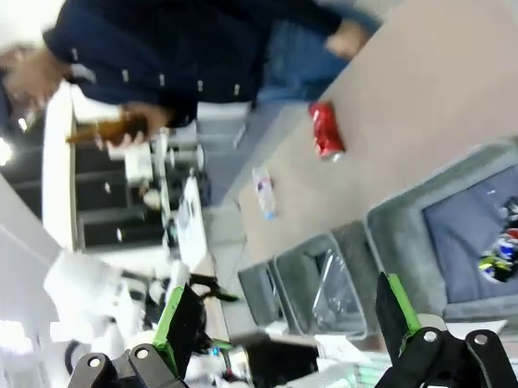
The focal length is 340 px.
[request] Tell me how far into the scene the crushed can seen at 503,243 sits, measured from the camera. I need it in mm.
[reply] 376 millimeters
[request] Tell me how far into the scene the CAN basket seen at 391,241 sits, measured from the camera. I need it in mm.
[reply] 523 millimeters
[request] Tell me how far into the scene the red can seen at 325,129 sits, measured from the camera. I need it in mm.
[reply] 706 millimeters
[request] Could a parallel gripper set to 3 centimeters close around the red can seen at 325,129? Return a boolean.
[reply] false
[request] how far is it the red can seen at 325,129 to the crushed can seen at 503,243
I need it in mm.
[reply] 438 millimeters
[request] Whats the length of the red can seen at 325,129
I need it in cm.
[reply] 13.1 centimeters
